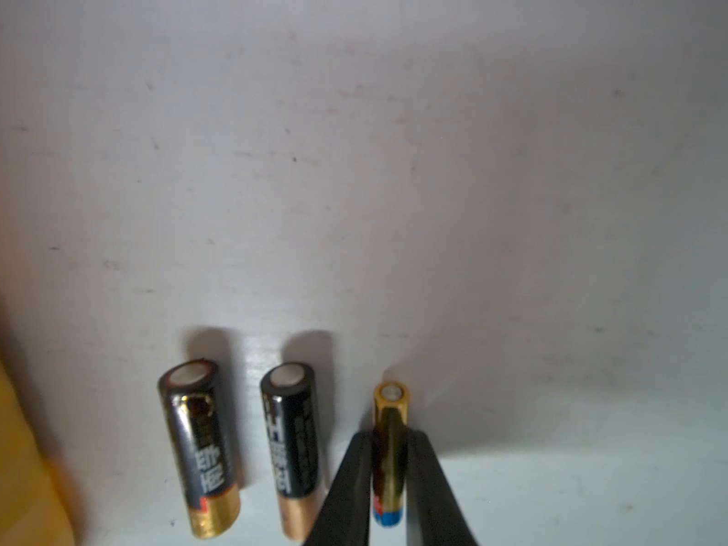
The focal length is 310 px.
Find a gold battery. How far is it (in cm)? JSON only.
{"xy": [391, 392], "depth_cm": 8.5}
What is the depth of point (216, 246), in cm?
7.6
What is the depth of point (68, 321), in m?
0.083
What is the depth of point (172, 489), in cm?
10.2
